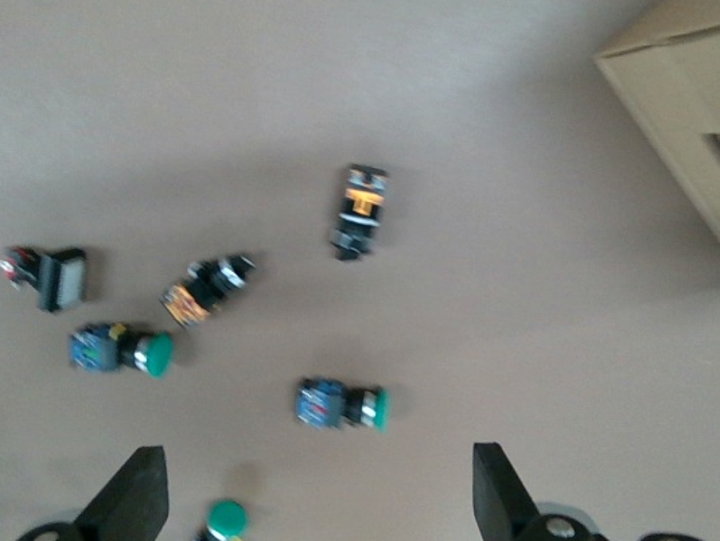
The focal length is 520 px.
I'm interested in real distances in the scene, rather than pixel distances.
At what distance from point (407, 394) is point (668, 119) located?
12.03 inches

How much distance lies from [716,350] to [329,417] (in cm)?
35.2

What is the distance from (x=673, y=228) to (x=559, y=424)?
0.665 ft

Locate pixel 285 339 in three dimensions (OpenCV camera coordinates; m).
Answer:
(-0.066, 0.062, 0.465)

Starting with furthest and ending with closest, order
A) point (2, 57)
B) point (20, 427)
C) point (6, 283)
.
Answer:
point (20, 427) > point (6, 283) > point (2, 57)

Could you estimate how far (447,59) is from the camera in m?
0.399

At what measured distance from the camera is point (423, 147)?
0.418m

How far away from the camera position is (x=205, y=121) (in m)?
0.412

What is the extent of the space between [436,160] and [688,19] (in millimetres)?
186

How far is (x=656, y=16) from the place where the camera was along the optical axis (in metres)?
0.354

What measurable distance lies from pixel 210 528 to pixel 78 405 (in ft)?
0.554

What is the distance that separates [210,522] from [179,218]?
0.940 feet

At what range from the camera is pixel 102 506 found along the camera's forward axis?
11.6 centimetres

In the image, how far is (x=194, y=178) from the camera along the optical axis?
16.72 inches

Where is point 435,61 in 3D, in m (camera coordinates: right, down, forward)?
(0.058, -0.162, 0.399)

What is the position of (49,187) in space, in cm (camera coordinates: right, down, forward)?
(-25.9, -6.9, 42.7)

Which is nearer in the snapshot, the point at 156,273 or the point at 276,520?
the point at 156,273

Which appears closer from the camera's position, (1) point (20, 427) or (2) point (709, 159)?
(2) point (709, 159)

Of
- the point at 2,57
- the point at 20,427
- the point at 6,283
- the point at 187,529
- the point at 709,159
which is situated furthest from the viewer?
the point at 187,529

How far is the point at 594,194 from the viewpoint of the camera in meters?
0.428

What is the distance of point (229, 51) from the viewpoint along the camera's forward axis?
0.397 metres

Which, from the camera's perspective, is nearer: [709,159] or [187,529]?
[709,159]

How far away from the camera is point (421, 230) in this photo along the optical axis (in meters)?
0.437
